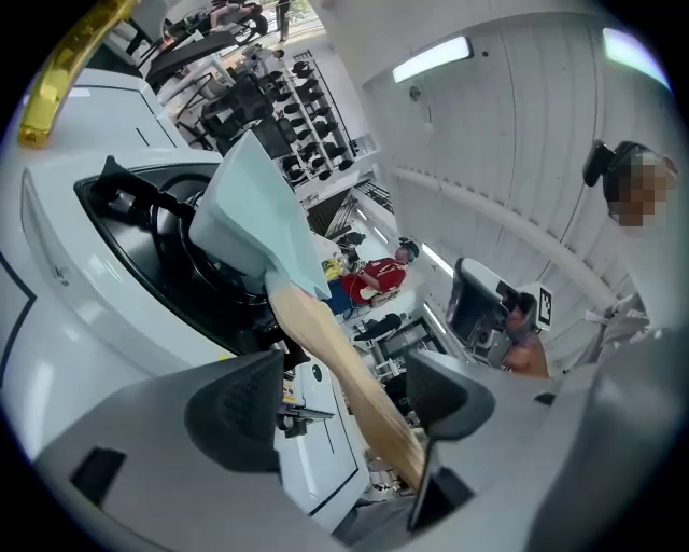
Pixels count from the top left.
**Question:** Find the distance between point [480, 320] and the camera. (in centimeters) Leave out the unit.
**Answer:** 19.6

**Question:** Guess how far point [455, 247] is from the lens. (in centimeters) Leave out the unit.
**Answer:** 279.8

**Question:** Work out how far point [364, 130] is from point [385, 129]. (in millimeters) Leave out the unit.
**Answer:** 5928

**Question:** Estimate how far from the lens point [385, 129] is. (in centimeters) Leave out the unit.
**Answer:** 266.7

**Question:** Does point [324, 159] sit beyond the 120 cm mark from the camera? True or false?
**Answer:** true

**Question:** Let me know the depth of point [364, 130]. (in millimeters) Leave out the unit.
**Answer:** 6659

